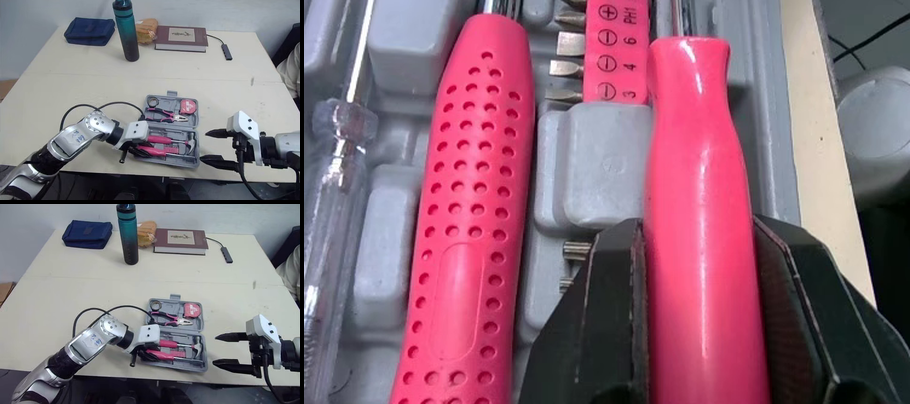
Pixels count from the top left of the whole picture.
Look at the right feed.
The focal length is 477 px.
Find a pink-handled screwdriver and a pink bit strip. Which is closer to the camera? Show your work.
Pink-handled screwdriver: at (695, 155), depth ≈ 8.7 cm
Pink bit strip: at (616, 28), depth ≈ 11.9 cm
Comparison: 8.7 < 11.9
Closer to the camera: pink-handled screwdriver
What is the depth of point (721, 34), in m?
0.121
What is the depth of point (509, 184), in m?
0.100
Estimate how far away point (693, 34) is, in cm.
12.3
